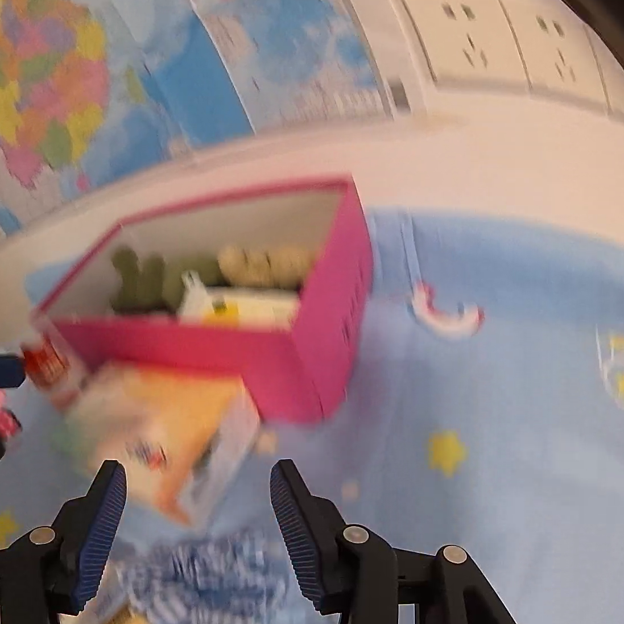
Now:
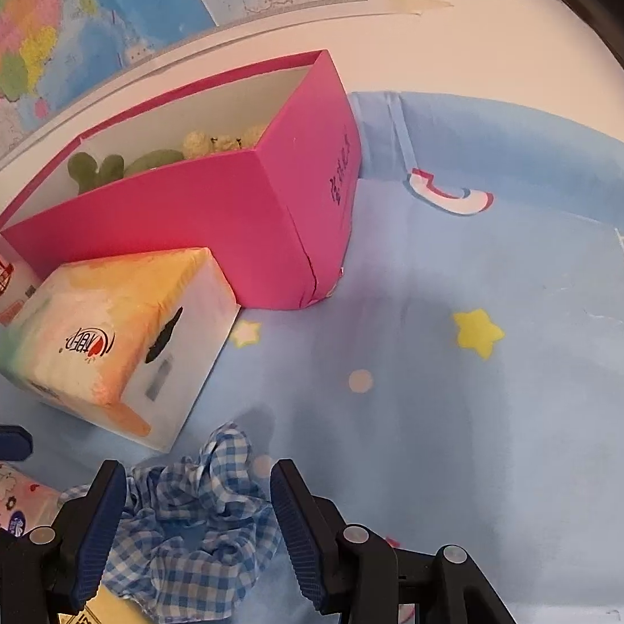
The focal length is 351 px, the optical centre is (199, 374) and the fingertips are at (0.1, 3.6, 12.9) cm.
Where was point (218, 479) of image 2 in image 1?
[243, 563]
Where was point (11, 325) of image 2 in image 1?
[69, 416]
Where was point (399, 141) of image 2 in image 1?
[407, 260]
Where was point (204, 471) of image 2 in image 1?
[231, 554]
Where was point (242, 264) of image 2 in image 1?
[266, 387]
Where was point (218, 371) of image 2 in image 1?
[242, 473]
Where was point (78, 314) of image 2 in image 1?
[135, 424]
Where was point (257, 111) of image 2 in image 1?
[287, 230]
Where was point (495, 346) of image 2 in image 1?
[458, 465]
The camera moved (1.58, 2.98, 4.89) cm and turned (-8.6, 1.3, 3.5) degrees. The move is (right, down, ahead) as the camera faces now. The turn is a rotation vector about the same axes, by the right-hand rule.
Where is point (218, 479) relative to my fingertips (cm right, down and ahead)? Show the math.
Match in image 1: (243, 563)
Lens distortion: too large to triangulate
Depth by eye ≈ 11.8 cm
Right of the camera = (x - centre x) * depth / focal length = (218 - 199) * 11.8 / 351 = 0.6 cm
Down from the camera = (y - centre y) * depth / focal length = (479 - 374) * 11.8 / 351 = 3.5 cm
Offset = (right, down, depth) - fingertips = (0.6, 3.5, 11.8) - (0.1, 3.6, 12.9) = (0.5, -0.1, -1.1) cm
Would the fingertips close on that exact spot? yes
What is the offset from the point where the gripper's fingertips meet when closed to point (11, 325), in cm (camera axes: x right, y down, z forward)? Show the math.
Match in image 1: (69, 416)
Lens distortion: too large to triangulate
Depth by eye ≈ 19.1 cm
Right of the camera ≈ -11.5 cm
Down from the camera ≈ -3.0 cm
Offset = (right, down, depth) - fingertips = (-11.5, -3.0, 19.1) - (0.1, 3.6, 12.9) = (-11.6, -6.6, 6.2) cm
Would the fingertips close on that exact spot? no
